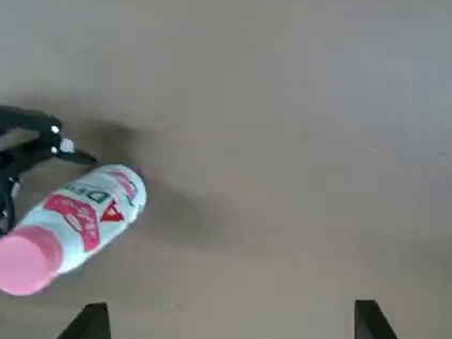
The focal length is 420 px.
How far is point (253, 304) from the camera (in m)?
0.47
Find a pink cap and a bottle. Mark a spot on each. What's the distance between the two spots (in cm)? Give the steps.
Pink cap: pixel (24, 262), depth ~ 26.1 cm
Bottle: pixel (86, 213), depth ~ 32.4 cm
Offset in the image plane ~ 2.6 cm
Depth offset = 32.4 - 26.1 = 6.3 cm
Total distance = sqrt(offset in the image plane**2 + depth offset**2) = sqrt(2.6**2 + 6.3**2) = 6.8 cm
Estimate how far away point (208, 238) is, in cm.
46.0
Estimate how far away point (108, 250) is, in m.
0.46
